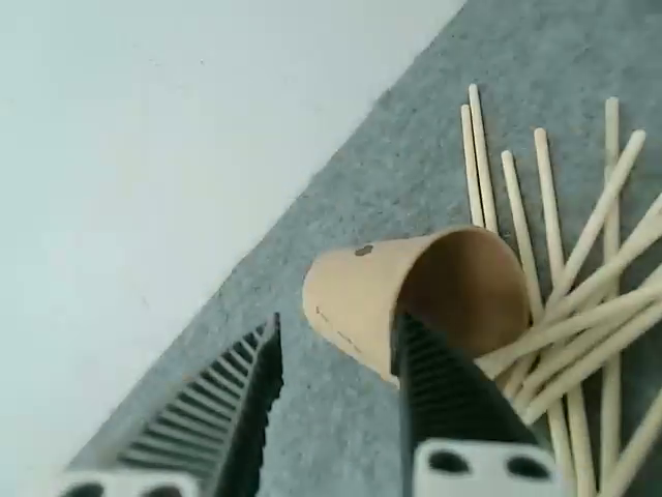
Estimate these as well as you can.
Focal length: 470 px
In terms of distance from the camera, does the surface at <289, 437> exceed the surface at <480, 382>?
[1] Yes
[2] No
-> [1] Yes
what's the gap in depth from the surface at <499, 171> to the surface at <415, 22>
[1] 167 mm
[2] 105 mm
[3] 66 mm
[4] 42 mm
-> [2] 105 mm
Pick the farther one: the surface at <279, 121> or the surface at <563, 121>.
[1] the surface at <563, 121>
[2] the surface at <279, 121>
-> [2] the surface at <279, 121>
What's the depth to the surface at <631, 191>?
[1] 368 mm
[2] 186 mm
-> [2] 186 mm
